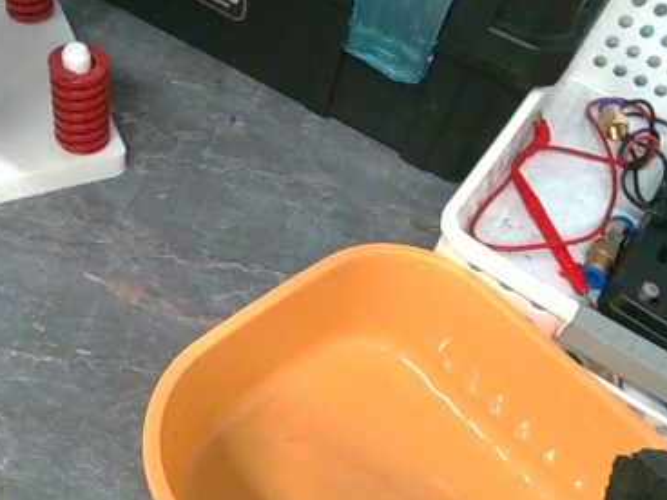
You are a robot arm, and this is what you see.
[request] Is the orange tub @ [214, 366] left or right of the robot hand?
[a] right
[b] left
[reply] [b] left
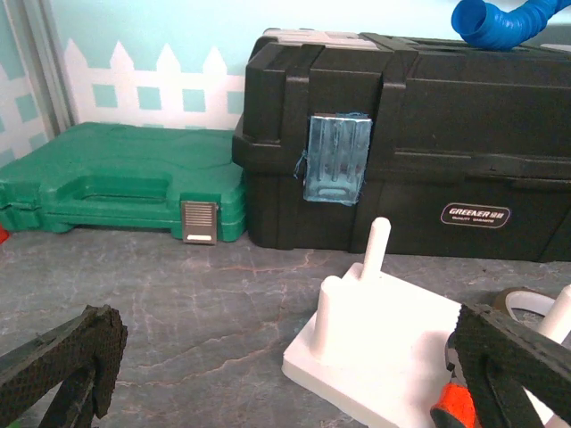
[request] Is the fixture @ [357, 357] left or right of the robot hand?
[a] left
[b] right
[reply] [b] right
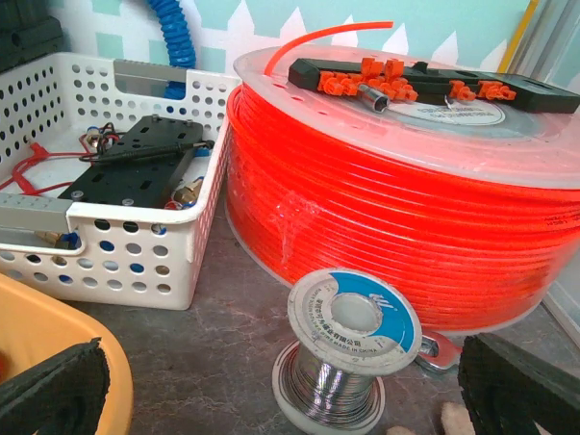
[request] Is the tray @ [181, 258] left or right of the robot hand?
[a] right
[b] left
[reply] [b] left
